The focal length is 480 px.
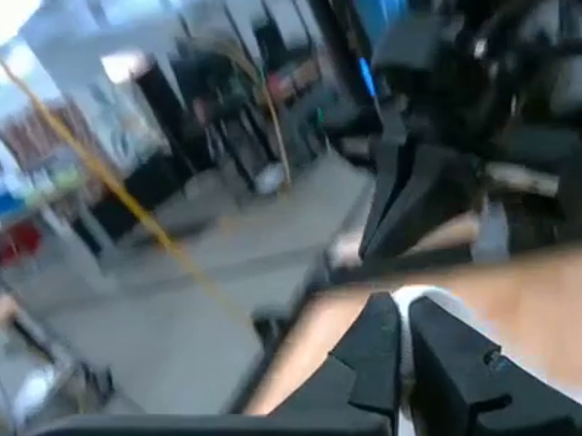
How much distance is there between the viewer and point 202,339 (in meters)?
2.88

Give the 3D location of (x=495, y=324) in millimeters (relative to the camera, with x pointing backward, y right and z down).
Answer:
(-539, 245, 128)

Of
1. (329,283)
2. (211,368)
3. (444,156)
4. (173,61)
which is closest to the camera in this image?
(444,156)

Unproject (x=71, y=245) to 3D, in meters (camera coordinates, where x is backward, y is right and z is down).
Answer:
(-4.665, -1.974, 0.256)

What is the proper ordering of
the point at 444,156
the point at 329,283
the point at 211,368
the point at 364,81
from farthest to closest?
1. the point at 211,368
2. the point at 364,81
3. the point at 329,283
4. the point at 444,156

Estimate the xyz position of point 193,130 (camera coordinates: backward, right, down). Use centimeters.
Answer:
(-480.5, -91.0, -83.7)

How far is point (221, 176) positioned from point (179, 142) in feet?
1.71

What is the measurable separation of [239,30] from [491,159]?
15.590 feet

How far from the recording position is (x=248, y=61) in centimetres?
471.5

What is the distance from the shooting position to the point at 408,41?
0.26 metres

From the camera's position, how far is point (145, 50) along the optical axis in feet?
15.02

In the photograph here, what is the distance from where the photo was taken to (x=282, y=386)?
2.153 feet

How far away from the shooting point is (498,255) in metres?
0.63

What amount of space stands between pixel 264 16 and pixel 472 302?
4558 mm

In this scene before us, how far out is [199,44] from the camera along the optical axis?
182.21 inches

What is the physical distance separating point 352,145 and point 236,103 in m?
4.59

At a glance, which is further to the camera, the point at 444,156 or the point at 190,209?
the point at 190,209

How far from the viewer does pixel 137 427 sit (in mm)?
36

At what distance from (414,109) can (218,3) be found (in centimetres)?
474.7

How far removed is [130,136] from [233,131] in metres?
0.94

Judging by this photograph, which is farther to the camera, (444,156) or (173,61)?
(173,61)

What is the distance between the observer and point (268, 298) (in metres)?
2.89

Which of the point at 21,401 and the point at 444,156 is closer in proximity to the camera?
the point at 444,156
